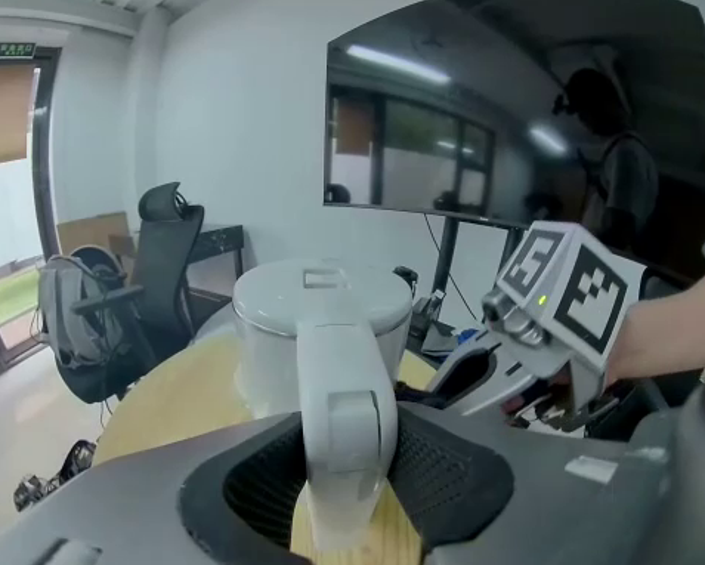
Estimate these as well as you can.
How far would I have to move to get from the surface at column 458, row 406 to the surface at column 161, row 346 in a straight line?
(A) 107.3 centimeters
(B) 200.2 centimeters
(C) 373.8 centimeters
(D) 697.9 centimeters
A

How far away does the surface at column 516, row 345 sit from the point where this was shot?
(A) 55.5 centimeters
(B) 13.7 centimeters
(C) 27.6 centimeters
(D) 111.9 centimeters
B

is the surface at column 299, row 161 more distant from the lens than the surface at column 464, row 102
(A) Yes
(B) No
A

